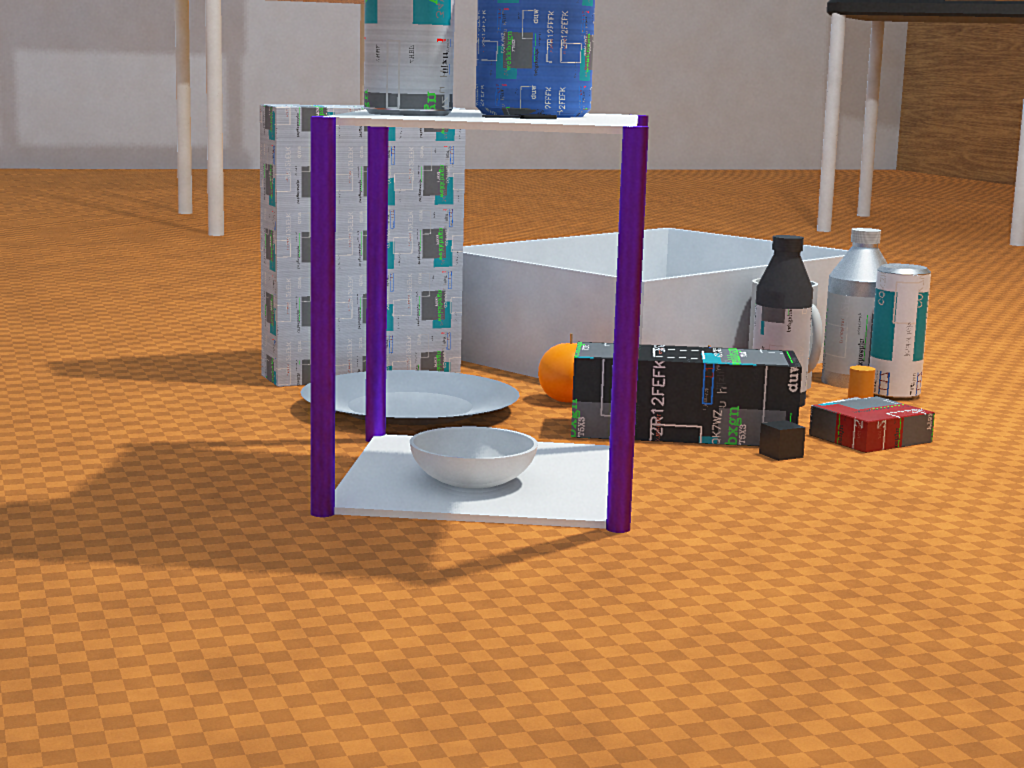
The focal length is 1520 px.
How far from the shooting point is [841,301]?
1.580 m

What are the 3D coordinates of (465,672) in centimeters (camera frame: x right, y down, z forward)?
(-2.5, 15.8, 83.1)

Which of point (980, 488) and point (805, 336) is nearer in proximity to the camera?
point (980, 488)

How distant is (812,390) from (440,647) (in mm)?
808

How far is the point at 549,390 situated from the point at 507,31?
1.446 ft

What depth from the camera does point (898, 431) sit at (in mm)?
1344

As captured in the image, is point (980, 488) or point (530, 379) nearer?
point (980, 488)

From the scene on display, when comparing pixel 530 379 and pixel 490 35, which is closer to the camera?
pixel 490 35

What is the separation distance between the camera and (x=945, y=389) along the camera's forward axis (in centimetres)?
160.1

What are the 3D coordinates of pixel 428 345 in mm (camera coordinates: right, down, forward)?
(-87, -40, 1584)

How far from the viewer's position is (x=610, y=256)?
6.186 ft

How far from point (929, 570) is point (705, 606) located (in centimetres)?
18.0

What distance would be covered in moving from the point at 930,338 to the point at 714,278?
1.542ft

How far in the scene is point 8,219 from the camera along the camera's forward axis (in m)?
2.908

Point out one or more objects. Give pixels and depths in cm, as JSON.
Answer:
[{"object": "key", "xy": [524, 116], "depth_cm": 110.2}, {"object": "cylinder", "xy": [861, 382], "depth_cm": 151.4}]

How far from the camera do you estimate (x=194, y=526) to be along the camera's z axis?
107.2 centimetres

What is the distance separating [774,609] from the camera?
3.086ft

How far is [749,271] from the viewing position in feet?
5.244
